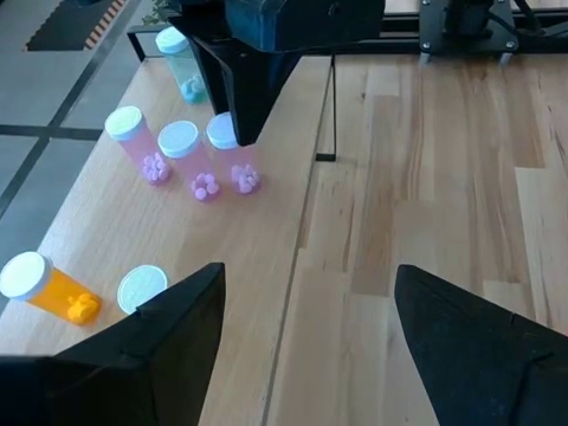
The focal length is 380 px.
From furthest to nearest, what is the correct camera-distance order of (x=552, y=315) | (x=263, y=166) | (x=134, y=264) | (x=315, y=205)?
1. (x=315, y=205)
2. (x=552, y=315)
3. (x=263, y=166)
4. (x=134, y=264)

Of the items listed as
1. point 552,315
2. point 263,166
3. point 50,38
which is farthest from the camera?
point 50,38

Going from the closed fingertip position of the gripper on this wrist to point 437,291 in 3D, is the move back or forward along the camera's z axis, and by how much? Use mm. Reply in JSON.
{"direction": "back", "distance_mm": 23}

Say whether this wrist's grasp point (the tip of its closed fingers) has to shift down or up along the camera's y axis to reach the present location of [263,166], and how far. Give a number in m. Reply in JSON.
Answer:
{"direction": "up", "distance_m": 0.056}

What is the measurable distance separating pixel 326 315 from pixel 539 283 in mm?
206

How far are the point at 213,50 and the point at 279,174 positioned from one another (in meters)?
0.112

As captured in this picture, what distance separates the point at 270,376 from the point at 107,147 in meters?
0.243

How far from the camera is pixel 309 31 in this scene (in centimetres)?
17.4

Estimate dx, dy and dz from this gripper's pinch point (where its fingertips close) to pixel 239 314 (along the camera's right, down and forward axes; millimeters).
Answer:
(-38, 43, 129)

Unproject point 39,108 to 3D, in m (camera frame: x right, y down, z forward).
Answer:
(-1.333, -0.571, 2.073)

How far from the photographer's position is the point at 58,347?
9.62 inches

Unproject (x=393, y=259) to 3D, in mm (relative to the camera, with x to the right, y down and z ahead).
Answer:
(114, 49, 399)

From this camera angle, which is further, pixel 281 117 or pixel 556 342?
pixel 281 117

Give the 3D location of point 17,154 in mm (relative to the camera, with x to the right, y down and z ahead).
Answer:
(-1333, -293, 1895)

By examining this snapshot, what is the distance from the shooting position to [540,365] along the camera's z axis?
2.24 inches

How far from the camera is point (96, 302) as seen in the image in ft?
0.825

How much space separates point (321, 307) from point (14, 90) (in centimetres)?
254.2

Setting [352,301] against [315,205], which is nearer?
[352,301]

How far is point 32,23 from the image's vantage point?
2.584 m

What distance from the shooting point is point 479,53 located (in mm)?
524

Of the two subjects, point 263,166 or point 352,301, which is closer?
point 263,166

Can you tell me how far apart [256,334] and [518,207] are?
1.089 feet

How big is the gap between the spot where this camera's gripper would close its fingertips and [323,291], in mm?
291

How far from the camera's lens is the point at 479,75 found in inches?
20.50

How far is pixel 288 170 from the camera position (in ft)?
0.959

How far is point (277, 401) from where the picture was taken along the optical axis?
34.4 centimetres

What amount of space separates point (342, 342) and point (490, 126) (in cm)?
32.4
